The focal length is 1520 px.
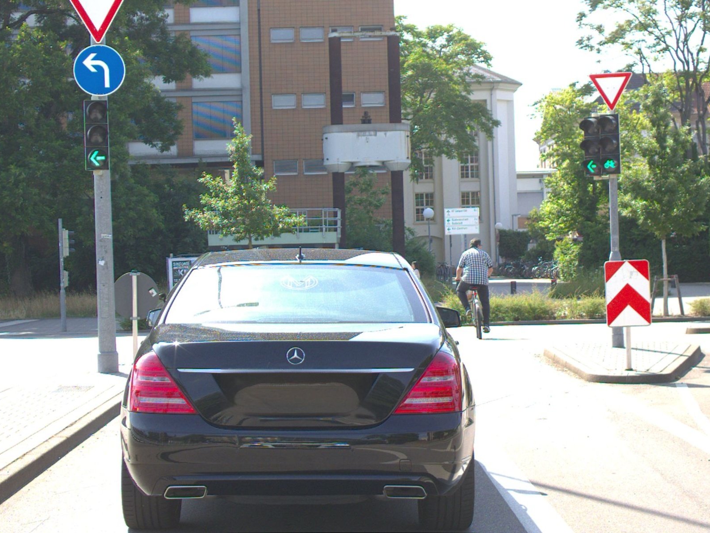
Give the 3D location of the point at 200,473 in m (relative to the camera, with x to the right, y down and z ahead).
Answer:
(-0.71, 0.95, 7.03)

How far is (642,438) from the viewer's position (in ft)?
40.6

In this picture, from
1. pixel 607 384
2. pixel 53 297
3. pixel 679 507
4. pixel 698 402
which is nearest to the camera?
pixel 679 507

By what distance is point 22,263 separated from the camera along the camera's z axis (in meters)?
60.9

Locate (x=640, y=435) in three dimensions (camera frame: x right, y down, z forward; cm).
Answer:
(234, 138, 1247)

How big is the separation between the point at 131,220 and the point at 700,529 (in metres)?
49.9

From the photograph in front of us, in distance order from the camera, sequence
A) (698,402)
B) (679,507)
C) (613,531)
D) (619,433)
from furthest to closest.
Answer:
(698,402)
(619,433)
(679,507)
(613,531)

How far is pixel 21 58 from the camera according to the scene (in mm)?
53971

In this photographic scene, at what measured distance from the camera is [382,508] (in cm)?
750

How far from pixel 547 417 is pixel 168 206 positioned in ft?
149

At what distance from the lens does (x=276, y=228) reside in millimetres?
45484

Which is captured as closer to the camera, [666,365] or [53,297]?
[666,365]

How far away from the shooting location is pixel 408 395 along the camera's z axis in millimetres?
7015

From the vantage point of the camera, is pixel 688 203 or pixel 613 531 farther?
pixel 688 203

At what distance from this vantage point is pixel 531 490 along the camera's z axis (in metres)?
9.69

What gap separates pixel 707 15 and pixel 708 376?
59.2 meters

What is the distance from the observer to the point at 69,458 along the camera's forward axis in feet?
36.0

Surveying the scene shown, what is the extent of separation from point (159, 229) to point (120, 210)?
20.2 ft

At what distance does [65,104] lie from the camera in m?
63.5

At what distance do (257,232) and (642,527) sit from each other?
37.3m

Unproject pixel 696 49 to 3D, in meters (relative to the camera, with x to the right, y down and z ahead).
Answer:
(16.73, -10.56, 74.57)

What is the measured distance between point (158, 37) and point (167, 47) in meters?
0.74

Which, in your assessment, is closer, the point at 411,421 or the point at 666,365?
the point at 411,421
